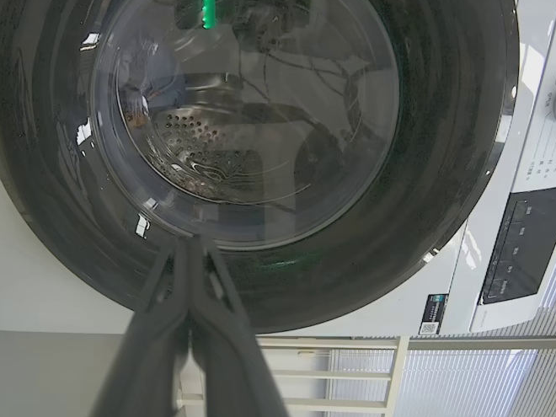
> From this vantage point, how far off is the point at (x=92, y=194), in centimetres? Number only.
37.6
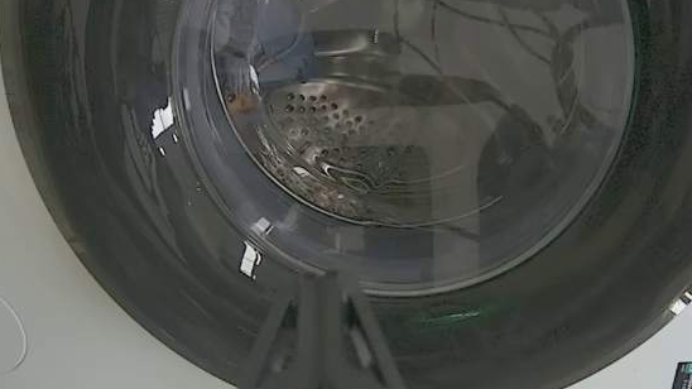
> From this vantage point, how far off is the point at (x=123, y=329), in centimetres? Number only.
48.8
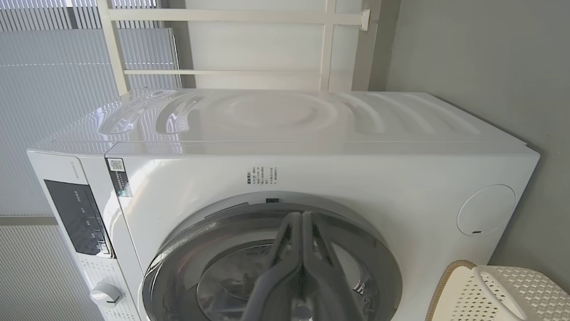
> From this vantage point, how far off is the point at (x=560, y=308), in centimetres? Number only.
32.9
